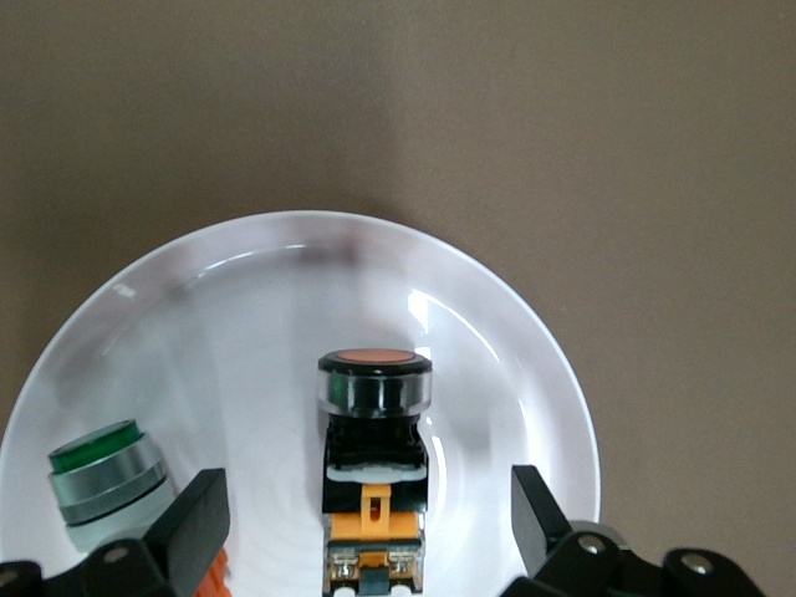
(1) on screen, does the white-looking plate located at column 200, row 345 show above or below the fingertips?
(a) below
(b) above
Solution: (b) above
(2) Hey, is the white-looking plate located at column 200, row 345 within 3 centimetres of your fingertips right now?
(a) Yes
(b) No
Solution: (b) No
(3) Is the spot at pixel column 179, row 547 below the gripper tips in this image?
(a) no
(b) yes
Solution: (b) yes
